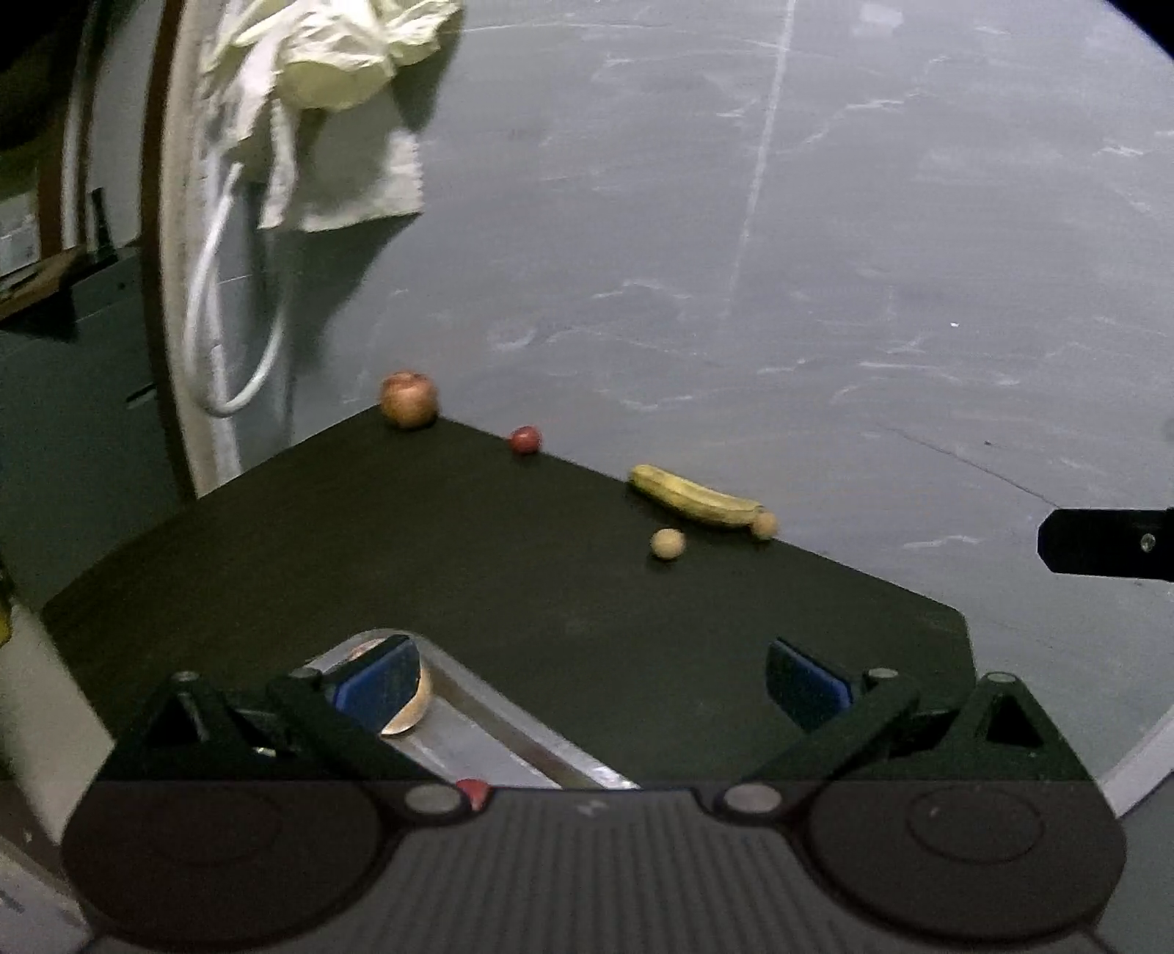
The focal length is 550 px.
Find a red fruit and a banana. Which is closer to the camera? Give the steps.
Red fruit: pixel (523, 442), depth ≈ 55.5 cm
Banana: pixel (703, 505), depth ≈ 49.2 cm
Depths: 49.2 < 55.5
Answer: banana
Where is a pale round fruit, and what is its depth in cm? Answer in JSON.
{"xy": [666, 541], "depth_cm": 44.5}
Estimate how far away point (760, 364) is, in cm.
45.1
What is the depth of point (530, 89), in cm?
39.6
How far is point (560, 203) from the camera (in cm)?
44.6
